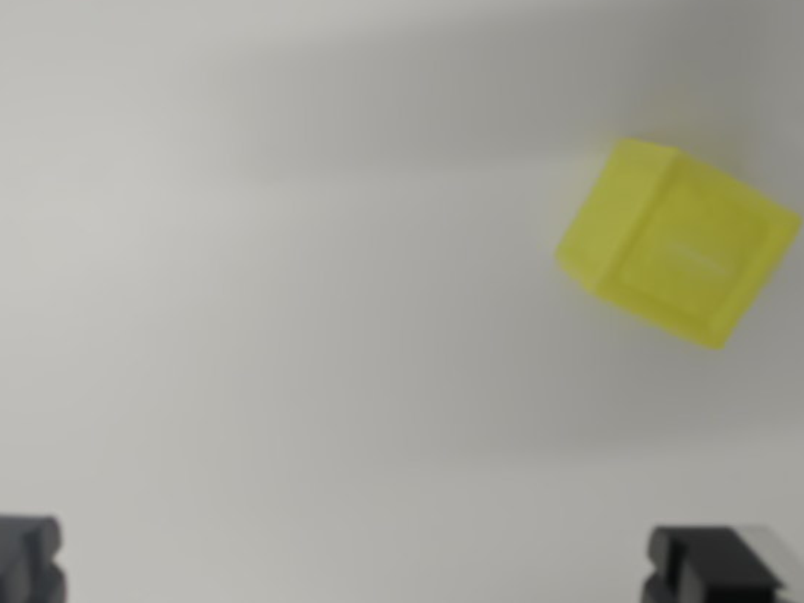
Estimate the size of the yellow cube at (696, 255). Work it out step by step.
Physical span: about 7.1 cm
Endpoints: (590, 194), (759, 291)
Span in pixels = sqrt((759 - 590)^2 + (291 - 194)^2) = 195 px
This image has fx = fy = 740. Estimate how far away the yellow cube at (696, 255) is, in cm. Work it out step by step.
Distance from the camera = focal length * physical span / span in pixels = 740 * 7.1 / 195 = 26.9 cm
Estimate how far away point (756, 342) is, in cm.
32.1
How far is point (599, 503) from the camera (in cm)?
34.6
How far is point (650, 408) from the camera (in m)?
0.331
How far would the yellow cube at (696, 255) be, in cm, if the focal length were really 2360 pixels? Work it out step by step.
Distance from the camera = focal length * physical span / span in pixels = 2360 * 7.1 / 195 = 85.9 cm
